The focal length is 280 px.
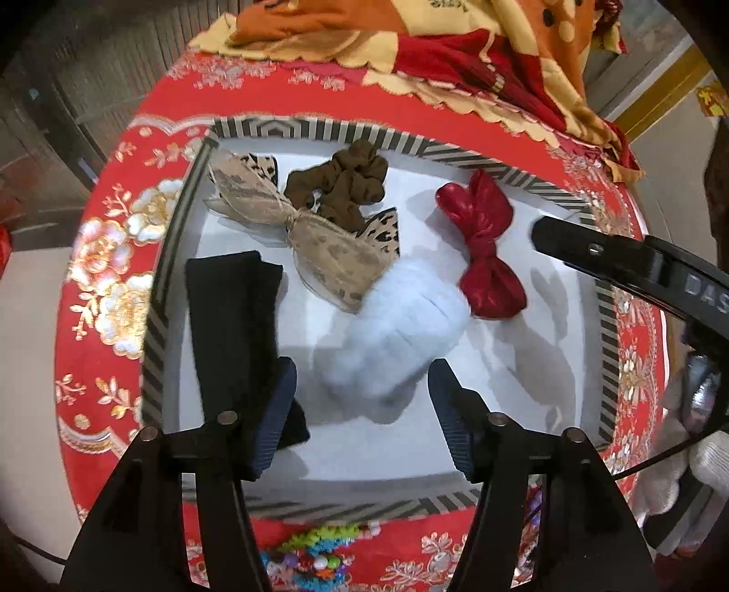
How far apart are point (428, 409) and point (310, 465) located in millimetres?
78

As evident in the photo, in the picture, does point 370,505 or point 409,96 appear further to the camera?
point 409,96

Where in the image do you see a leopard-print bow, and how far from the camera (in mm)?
[319, 237], 137 mm

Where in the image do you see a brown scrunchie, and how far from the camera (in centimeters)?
[342, 182], 16.1 centimeters

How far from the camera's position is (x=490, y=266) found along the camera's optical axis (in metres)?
0.171

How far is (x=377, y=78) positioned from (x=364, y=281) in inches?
9.34

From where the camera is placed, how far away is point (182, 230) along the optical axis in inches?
5.29

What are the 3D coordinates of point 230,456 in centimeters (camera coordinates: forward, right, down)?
(6.2, -3.6, 4.3)

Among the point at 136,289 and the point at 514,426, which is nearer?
the point at 514,426

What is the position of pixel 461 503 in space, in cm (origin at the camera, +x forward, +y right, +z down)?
(11.7, 5.5, 11.3)

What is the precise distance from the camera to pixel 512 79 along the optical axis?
0.857 feet

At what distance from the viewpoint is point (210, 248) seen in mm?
157

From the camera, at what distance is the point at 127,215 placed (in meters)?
0.149

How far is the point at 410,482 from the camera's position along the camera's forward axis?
146mm

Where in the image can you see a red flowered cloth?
(105, 255)

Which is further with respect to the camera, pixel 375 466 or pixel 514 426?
pixel 375 466

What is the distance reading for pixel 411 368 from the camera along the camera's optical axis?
127 mm

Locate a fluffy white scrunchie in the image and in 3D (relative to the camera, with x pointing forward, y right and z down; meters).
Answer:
(397, 328), at (0.122, 0.016, 0.013)

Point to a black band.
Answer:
[237, 314]

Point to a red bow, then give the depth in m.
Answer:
[483,246], 0.172 m

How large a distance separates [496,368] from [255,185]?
19.1 centimetres

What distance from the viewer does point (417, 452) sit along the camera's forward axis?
152 mm

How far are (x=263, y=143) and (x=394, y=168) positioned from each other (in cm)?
9.8
